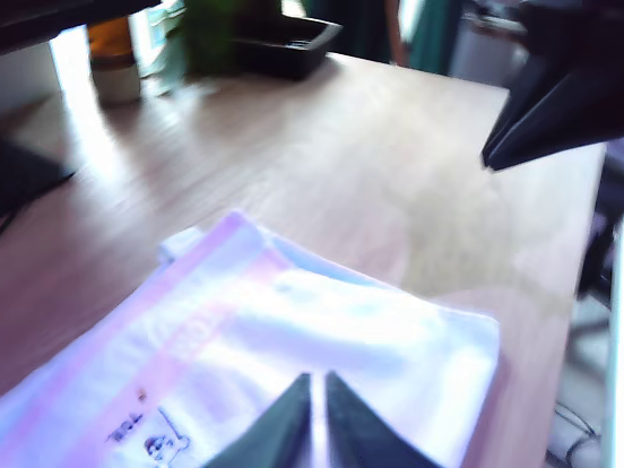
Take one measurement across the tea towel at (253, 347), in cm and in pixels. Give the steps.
Actual span ≈ 29.4 cm
Edge pixels: (53, 357), (499, 336)
Span in pixels = sqrt((499 - 53)^2 + (357 - 336)^2) = 446 px
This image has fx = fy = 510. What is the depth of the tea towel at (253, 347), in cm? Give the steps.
Depth = focal length * actual span / span in pixels = 510 * 29.4 / 446 = 33.6 cm
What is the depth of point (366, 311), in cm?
36.7
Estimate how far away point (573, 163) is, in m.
0.54
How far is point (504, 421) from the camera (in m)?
0.30
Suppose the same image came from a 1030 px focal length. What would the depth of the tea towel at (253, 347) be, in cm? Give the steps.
Depth = focal length * actual span / span in pixels = 1030 * 29.4 / 446 = 67.9 cm
